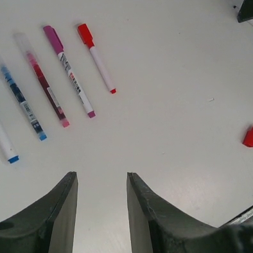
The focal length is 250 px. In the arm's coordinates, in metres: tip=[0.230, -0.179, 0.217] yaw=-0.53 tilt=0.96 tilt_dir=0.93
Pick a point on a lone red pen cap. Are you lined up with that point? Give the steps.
Lone red pen cap: pixel (250, 135)
Spot straight below the gripper: (80, 171)
Error right in the image ≈ 0.262 m
Error up in the image ≈ 0.051 m
Image right, in the arm's axes = (cos(yaw), sin(yaw)) = (cos(-0.53), sin(-0.53)) = (0.863, -0.506)
Image up, in the arm's axes = (-sin(yaw), cos(yaw)) = (0.506, 0.863)
Move = error right × image right + error up × image up = 0.262 × (0.863, -0.506) + 0.051 × (0.506, 0.863) = (0.252, -0.089) m
Goal = tip + move = (0.230, -0.179) + (0.252, -0.089) = (0.482, -0.268) m
Distance to move = √(0.252² + (-0.089)²) = 0.267 m
Lined up (within 0.02 m)? 0.267 ≥ 0.02, so no
